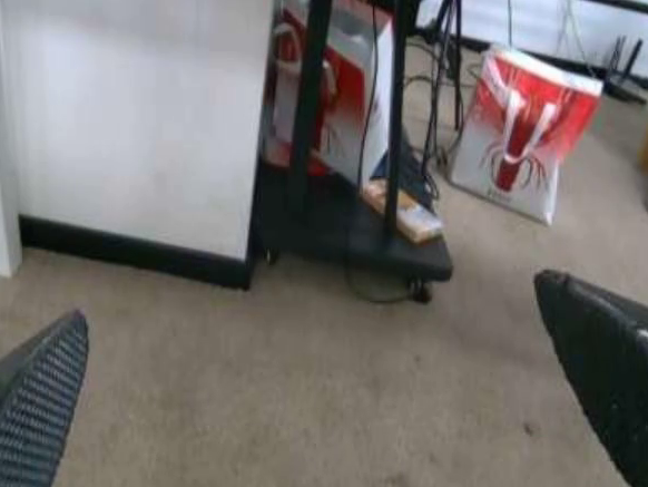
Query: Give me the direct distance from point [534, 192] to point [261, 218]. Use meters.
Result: Approximately 0.834 m.
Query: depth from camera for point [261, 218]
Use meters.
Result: Approximately 1.080 m.
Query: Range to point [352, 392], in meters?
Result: Approximately 0.904 m.
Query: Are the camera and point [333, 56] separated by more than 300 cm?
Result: No.
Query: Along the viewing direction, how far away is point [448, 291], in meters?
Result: Approximately 1.195 m.
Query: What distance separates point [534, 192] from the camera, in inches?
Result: Approximately 60.4 in.
